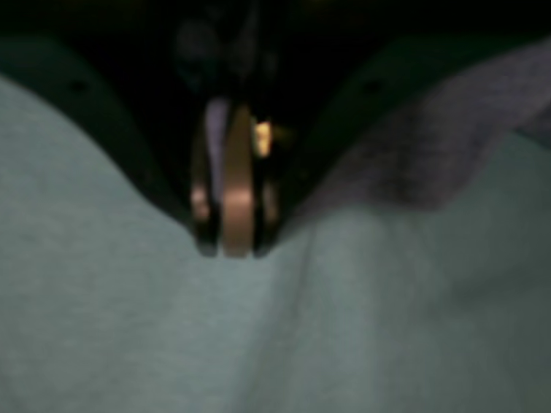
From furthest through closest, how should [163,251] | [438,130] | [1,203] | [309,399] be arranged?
[438,130] > [309,399] > [163,251] > [1,203]

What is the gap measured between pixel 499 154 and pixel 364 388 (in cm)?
12.2

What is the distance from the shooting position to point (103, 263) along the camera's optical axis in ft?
0.309

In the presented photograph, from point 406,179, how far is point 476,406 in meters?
0.100

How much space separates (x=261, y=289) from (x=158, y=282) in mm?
33

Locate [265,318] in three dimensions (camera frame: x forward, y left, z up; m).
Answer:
(0.121, 0.003, -0.034)

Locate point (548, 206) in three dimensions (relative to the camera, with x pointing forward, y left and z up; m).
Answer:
(0.216, -0.134, 0.000)

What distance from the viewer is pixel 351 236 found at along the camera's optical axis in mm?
143

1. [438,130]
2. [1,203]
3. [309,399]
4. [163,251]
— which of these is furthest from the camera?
[438,130]

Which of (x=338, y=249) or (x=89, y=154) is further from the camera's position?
(x=338, y=249)

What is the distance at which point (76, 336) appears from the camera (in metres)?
0.090

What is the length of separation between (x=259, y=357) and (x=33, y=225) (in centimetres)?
7.4

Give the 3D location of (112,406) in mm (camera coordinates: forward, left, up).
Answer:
(95, 41, -50)

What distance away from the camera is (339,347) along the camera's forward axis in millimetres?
138

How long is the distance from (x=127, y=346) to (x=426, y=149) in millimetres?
130

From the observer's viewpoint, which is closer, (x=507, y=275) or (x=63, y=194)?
(x=63, y=194)

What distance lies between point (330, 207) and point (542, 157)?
137 millimetres

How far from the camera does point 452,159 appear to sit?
167mm

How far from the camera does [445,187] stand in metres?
0.167

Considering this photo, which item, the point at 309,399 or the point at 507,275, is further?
the point at 507,275

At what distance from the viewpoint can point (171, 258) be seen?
0.342 feet

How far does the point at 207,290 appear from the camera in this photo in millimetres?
110

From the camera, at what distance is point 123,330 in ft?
0.317
